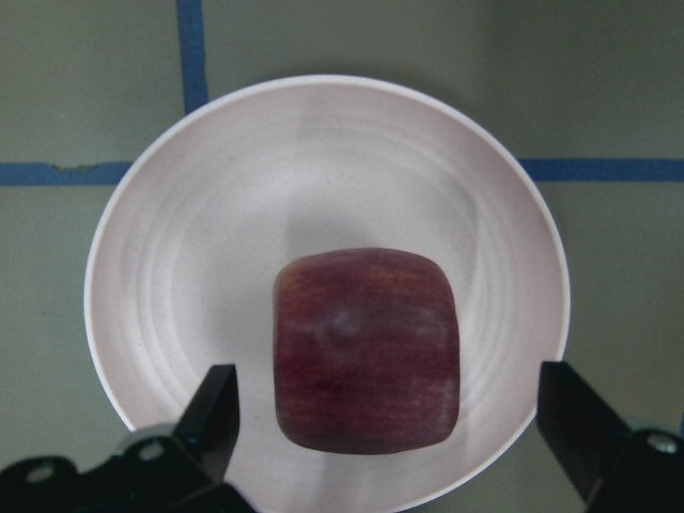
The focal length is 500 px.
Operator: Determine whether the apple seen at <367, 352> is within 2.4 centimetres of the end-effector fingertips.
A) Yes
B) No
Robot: A) Yes
